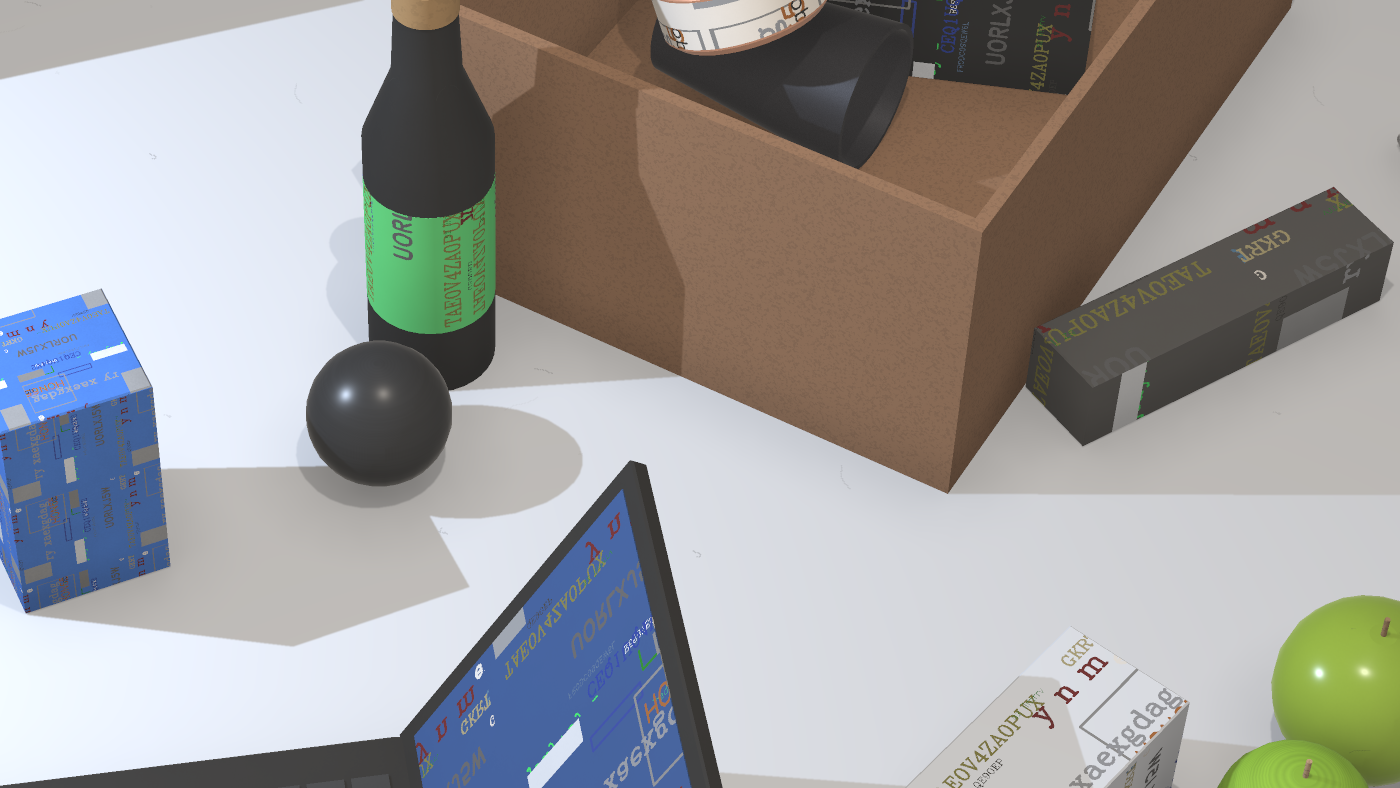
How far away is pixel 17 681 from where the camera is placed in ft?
5.38

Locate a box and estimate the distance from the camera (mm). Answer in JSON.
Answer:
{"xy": [1207, 315], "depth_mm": 1763}

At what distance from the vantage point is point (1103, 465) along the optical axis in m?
1.75

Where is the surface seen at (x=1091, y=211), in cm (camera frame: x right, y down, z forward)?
(18.5, -8.6, 176.9)

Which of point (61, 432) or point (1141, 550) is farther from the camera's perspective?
point (1141, 550)

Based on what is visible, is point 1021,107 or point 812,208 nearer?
point 812,208

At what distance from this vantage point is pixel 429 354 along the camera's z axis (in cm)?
174.8

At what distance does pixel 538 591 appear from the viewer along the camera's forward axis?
154.6cm

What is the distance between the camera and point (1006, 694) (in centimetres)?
157.0

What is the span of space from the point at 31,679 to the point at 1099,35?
0.67 metres

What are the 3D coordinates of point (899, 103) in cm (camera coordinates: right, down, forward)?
(10.1, -14.7, 189.2)

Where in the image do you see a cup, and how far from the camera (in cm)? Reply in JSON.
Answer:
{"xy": [809, 80], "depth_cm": 182.8}

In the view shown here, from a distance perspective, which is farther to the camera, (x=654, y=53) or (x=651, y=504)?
(x=654, y=53)

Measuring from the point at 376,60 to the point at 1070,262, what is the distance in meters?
0.39

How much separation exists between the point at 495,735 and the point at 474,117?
0.29 m

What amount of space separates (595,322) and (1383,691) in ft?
1.40

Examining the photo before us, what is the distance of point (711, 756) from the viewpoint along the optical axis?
4.640 feet

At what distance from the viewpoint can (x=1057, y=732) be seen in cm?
155.7

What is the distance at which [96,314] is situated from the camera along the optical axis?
1.63 m
